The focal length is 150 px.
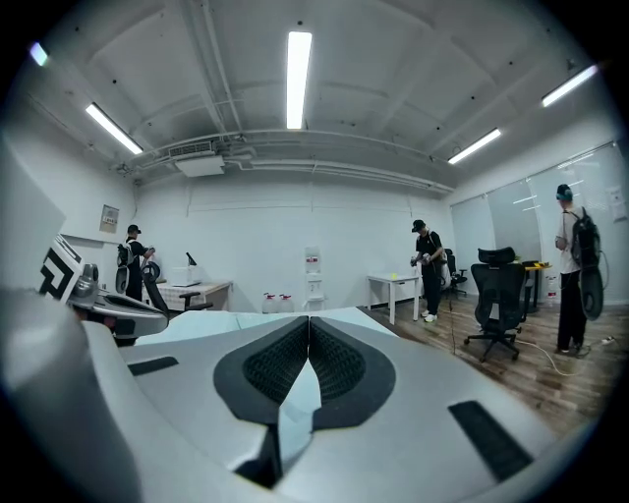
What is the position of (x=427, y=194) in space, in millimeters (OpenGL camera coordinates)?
(3193, 1475, -3390)

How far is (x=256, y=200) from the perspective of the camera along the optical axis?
2.713 meters

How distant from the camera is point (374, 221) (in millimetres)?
3012

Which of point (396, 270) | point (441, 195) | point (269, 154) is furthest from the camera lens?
point (441, 195)

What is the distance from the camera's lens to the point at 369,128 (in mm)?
2486

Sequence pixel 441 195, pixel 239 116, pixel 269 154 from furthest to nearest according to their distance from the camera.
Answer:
pixel 441 195 → pixel 269 154 → pixel 239 116

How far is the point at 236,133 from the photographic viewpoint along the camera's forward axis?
1.652 m

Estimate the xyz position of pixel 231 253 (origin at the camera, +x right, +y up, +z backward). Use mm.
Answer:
(-1478, -125, -2542)

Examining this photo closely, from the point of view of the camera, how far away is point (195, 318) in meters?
0.676

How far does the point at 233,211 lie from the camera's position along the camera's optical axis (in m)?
2.629

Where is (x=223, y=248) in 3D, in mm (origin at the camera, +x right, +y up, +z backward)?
(-1639, -17, -2531)

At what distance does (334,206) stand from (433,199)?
10.101 ft

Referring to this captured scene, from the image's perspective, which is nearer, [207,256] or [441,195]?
[207,256]

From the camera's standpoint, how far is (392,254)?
2981mm

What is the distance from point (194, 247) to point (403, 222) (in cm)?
450.4

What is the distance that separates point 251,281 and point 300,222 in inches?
55.83

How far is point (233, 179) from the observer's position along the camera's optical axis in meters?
2.689

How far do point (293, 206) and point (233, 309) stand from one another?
7.384 feet

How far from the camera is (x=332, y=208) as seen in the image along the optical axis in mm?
2909

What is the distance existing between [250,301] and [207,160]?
2589 mm

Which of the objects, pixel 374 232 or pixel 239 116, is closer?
pixel 239 116

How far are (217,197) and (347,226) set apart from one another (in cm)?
267.0

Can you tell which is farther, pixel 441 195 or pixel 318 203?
pixel 441 195
